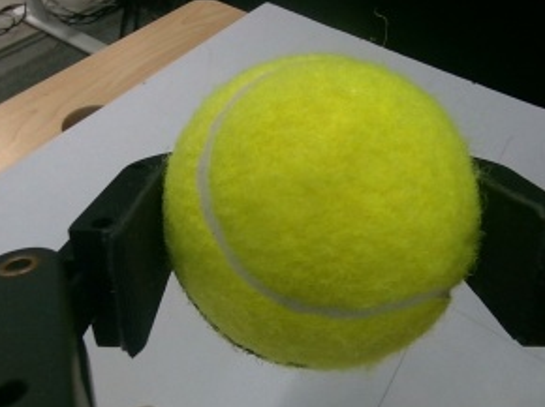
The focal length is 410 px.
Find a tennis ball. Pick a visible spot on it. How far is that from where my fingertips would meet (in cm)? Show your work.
Where the fingertips would meet: at (303, 199), depth ~ 10.8 cm
Tennis ball: at (322, 197), depth ~ 7.6 cm
Ahead = object depth - fingertip depth = 7.6 - 10.8 = -3.2 cm
Right of the fingertips ~ 0.2 cm
Down from the fingertips ~ 0.1 cm
Total distance = sqrt(ahead**2 + right**2 + down**2) = sqrt((-3.2)**2 + 0.2**2 + 0.1**2) = 3.2 cm
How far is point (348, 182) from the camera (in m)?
0.077
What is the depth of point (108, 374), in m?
0.212
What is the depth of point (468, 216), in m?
0.087
